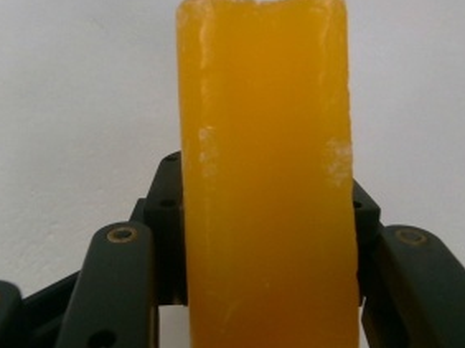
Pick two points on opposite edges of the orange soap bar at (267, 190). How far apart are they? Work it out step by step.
Physical size ≈ 3.4 cm
Endpoints: (185, 194), (352, 187)
Size in pixels = sqrt((352 - 185)^2 + (194 - 187)^2) = 167 px
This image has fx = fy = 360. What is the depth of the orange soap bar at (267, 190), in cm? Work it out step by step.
Depth = focal length * physical size / size in pixels = 360 * 3.4 / 167 = 7.3 cm
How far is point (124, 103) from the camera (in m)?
0.160
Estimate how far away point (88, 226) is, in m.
0.154
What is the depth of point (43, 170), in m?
0.155
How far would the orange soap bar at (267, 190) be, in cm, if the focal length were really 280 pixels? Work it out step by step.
Depth = focal length * physical size / size in pixels = 280 * 3.4 / 167 = 5.7 cm
